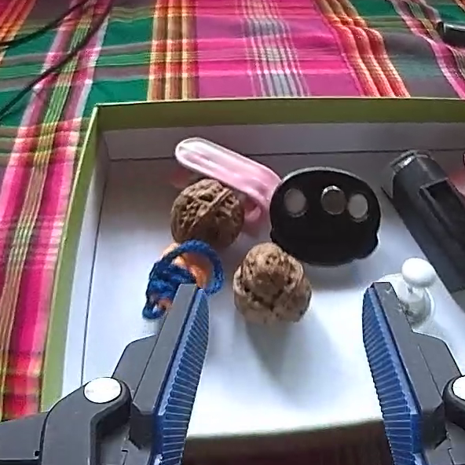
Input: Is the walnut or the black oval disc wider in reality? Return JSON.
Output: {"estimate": "black oval disc"}
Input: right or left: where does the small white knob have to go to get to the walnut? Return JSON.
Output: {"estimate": "left"}
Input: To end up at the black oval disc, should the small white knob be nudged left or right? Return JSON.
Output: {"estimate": "left"}
